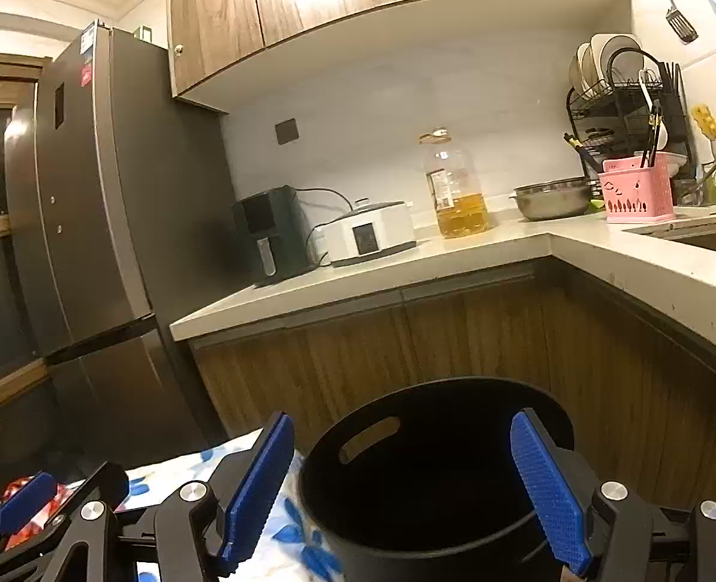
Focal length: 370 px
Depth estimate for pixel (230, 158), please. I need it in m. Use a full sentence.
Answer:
In this image, the depth of pixel (230, 158) is roughly 1.404 m.
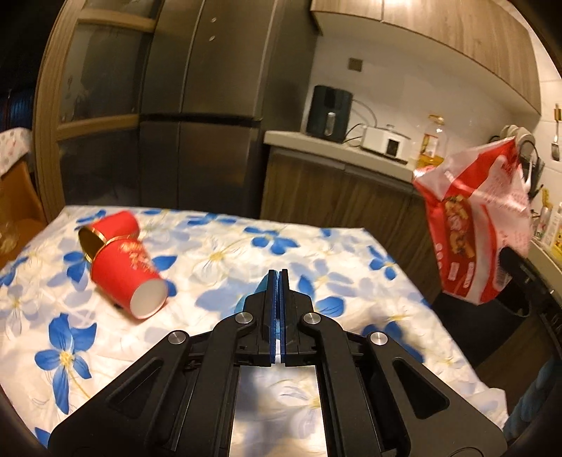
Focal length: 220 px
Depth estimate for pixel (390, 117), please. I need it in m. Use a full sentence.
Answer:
In this image, the depth of pixel (390, 117) is roughly 1.061 m.
